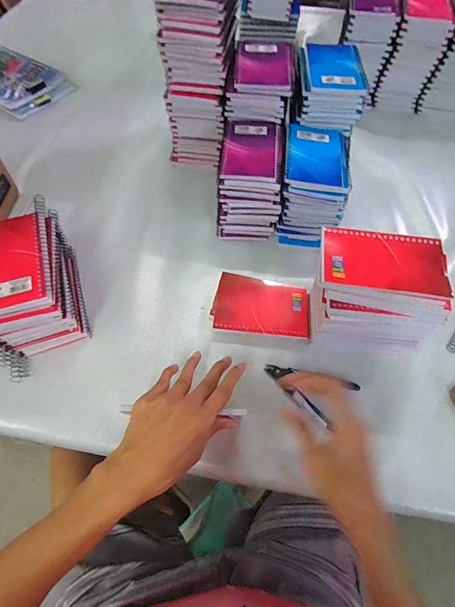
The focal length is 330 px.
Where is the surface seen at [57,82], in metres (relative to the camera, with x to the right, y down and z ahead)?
(-0.394, -0.511, 0.772)

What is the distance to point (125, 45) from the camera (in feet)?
3.647

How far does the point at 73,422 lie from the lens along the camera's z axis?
16.45 inches

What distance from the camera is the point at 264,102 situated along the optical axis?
20.12 inches

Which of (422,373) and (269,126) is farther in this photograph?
(269,126)

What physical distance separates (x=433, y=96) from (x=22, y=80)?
3.000ft

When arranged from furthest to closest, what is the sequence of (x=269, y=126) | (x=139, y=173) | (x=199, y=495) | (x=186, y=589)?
(x=199, y=495), (x=139, y=173), (x=269, y=126), (x=186, y=589)

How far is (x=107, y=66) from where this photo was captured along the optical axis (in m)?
1.113

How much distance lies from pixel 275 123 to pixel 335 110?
94 mm

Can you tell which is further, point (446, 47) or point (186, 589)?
point (446, 47)

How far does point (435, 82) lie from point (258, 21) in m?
0.405

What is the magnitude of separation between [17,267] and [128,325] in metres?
0.156

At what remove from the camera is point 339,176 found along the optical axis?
1.561 feet

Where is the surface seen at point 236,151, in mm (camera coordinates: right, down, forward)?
(14, -229, 503)

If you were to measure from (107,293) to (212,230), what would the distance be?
0.651 feet

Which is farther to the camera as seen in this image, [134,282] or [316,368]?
[134,282]

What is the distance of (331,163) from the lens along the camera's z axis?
491 mm

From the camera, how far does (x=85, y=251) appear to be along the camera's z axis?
0.545 metres

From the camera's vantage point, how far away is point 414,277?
354 mm

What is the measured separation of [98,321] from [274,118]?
412mm

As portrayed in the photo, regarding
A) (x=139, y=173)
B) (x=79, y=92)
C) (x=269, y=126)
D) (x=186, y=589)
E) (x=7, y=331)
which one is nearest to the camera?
(x=7, y=331)

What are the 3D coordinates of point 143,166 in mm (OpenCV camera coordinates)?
(-161, -264, 643)

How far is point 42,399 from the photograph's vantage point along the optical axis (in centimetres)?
42.7
